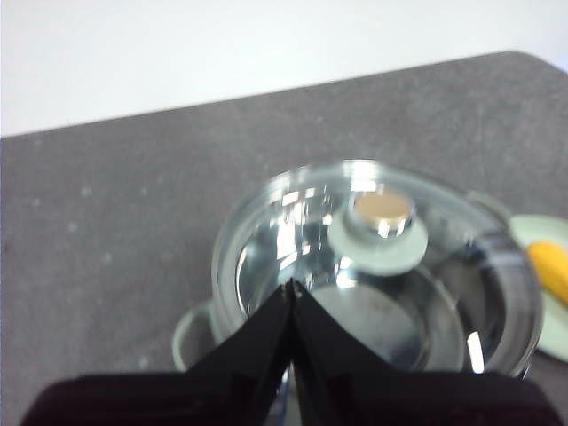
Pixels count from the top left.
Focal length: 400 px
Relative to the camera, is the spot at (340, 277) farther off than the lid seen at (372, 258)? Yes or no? Yes
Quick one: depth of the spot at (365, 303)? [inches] 17.2
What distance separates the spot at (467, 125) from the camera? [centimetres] 73.0
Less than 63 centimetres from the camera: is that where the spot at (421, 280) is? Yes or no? Yes
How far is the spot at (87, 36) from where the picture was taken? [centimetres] 64.1
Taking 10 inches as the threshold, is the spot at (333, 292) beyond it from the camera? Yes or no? Yes
